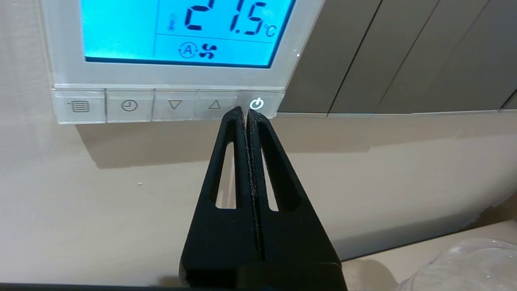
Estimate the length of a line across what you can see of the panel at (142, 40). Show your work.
Real span: about 8.9 cm
Edge pixels: (46, 40), (307, 40)
Apparent span = 307 - 46 = 261 px
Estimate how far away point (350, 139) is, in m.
0.206
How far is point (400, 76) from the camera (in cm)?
15.2
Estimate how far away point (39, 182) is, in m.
0.147
